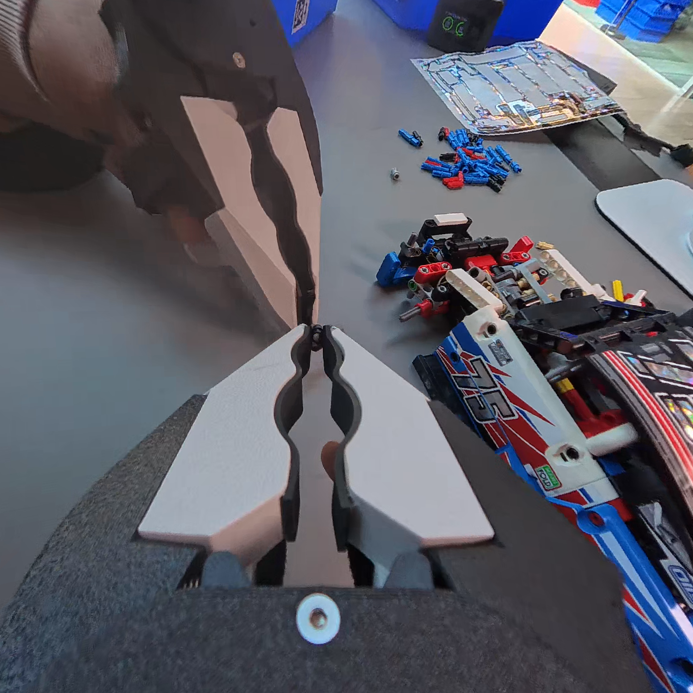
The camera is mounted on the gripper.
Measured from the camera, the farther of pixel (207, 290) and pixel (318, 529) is pixel (207, 290).
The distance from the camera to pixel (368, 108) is 372 millimeters.
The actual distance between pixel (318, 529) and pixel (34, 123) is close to 297 millimeters.
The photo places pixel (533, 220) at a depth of 336 millimeters.
